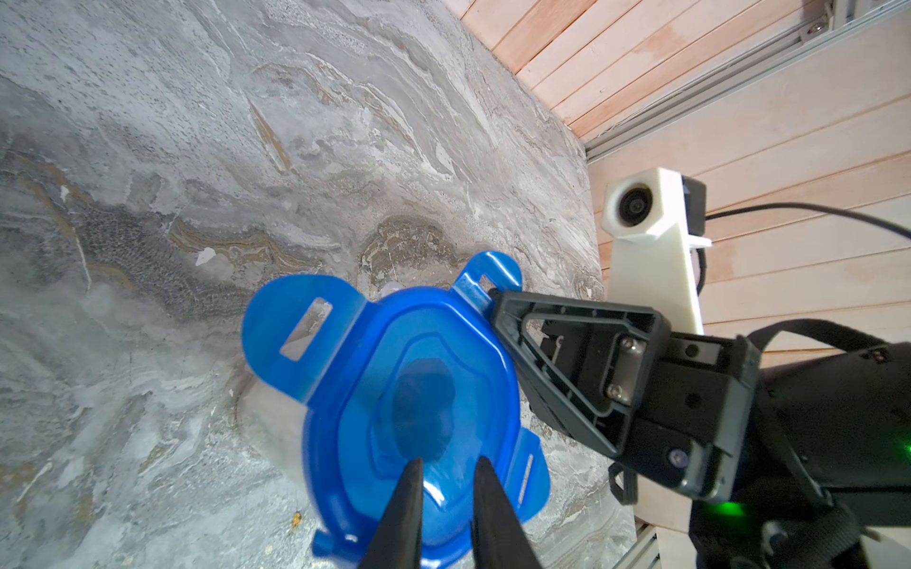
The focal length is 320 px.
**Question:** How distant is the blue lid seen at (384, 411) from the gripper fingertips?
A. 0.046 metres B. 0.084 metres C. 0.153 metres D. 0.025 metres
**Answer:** D.

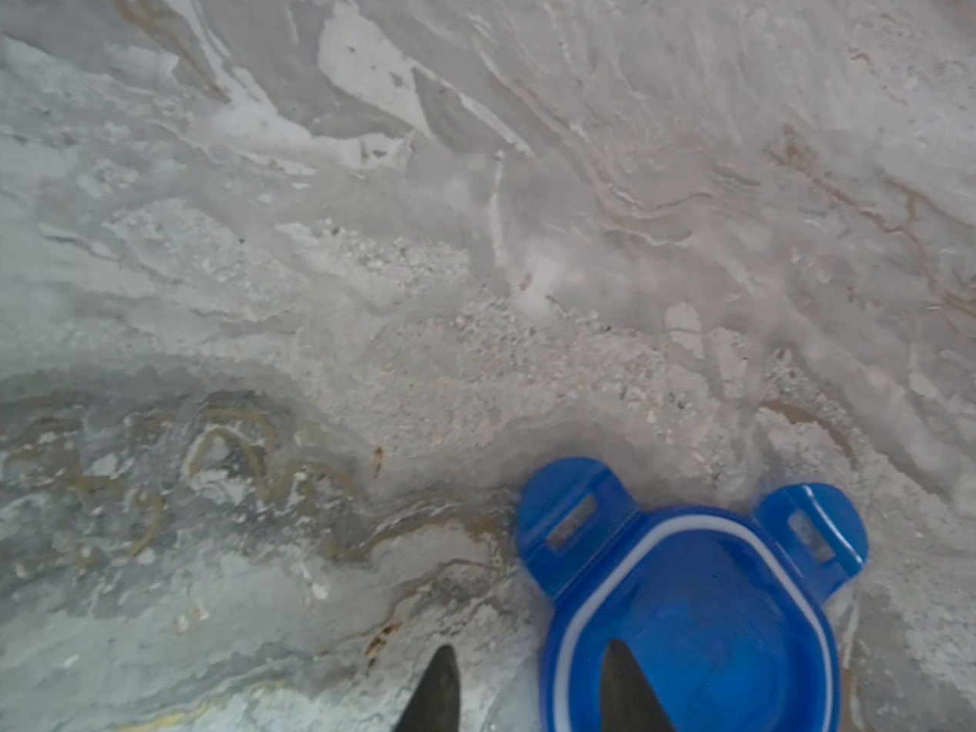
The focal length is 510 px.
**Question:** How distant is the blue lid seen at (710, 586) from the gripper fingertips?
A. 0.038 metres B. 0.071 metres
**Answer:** B.

